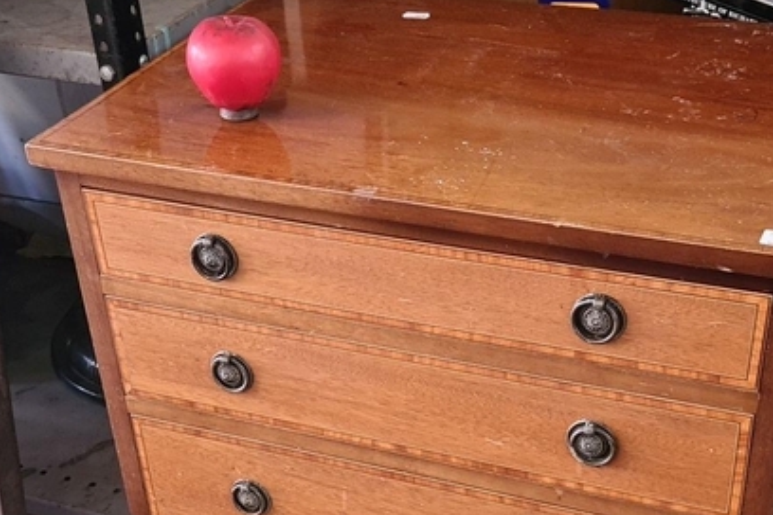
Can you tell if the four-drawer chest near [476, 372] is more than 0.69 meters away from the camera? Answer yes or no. yes
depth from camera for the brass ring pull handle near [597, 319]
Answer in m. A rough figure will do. 1.5 meters
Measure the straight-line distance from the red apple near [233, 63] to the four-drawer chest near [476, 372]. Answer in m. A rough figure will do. 0.3 meters
